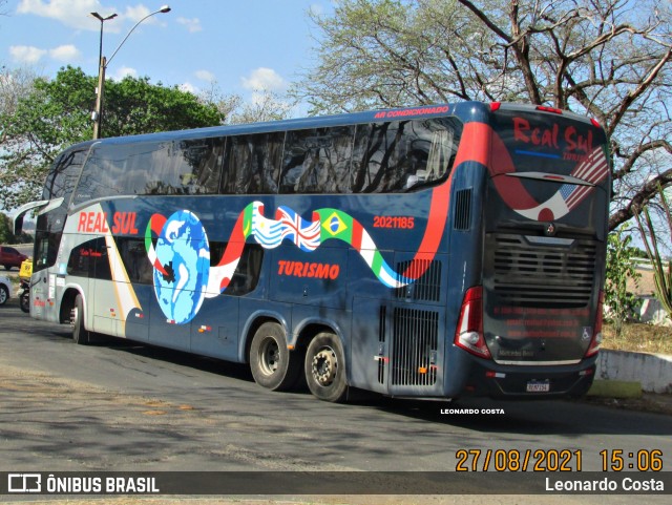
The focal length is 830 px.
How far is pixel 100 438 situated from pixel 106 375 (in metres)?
5.07

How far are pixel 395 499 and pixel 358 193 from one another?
218 inches

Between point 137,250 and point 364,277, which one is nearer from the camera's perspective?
point 364,277

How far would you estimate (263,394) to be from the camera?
12.6 metres

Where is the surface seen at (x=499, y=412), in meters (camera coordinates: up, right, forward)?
(-2.41, 2.47, 12.56)

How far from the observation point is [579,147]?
1092 cm

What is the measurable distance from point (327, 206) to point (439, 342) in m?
2.95

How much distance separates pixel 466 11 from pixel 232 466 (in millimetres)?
18447

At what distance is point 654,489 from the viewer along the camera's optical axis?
7.83m

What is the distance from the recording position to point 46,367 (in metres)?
13.7

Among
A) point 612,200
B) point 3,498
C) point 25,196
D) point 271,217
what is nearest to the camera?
point 3,498

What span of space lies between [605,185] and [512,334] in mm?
2555

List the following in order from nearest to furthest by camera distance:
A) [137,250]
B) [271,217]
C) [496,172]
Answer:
[496,172]
[271,217]
[137,250]

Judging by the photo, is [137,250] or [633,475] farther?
[137,250]

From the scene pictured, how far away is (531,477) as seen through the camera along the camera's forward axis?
801 cm

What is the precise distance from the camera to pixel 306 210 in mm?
12469

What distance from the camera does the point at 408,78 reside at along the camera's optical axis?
23.9m

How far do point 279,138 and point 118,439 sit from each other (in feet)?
20.2

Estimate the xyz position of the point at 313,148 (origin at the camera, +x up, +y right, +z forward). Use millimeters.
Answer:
(1573, -342, 12562)

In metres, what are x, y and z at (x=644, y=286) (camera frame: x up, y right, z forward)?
(-1.30, 11.90, 32.06)

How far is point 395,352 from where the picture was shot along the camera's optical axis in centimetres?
1082

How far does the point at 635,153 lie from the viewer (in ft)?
71.8

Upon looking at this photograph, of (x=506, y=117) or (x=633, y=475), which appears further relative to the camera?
(x=506, y=117)
